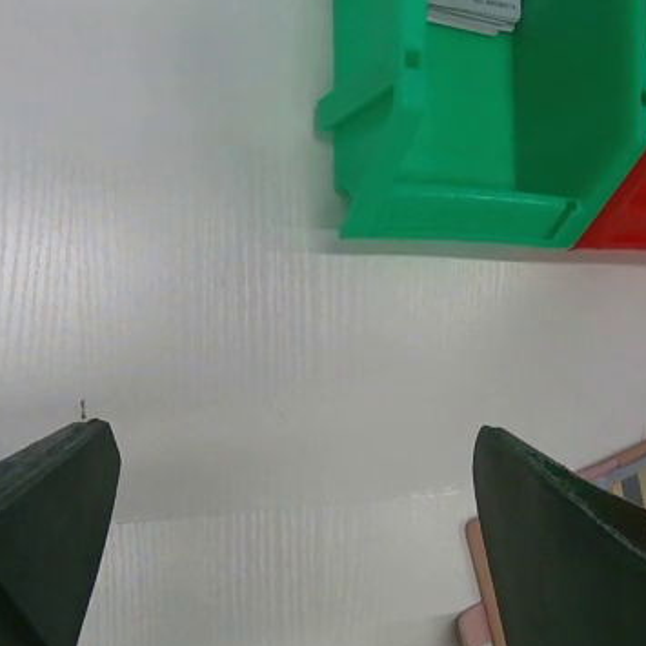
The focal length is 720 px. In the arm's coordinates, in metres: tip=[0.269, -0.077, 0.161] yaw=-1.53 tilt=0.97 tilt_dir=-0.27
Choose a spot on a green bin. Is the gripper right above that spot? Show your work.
Green bin: pixel (477, 139)
Where the gripper would land: (156, 399)
Offset right in the picture ≈ 0.153 m
Offset up in the picture ≈ 0.125 m
Picture right, in the arm's axes = (cos(yaw), sin(yaw)) = (cos(-1.53), sin(-1.53)) = (0.041, -0.999)
Picture up, in the arm's axes = (-sin(yaw), cos(yaw)) = (0.999, 0.041)
Move = offset right · picture right + offset up · picture up = 0.153 · (0.041, -0.999) + 0.125 · (0.999, 0.041) = (0.131, -0.148) m
Goal = tip + move = (0.269, -0.077) + (0.131, -0.148) = (0.400, -0.225) m
Length of the move = √(0.131² + (-0.148)²) = 0.198 m
Lined up (within 0.02 m)? 0.198 ≥ 0.02, so no
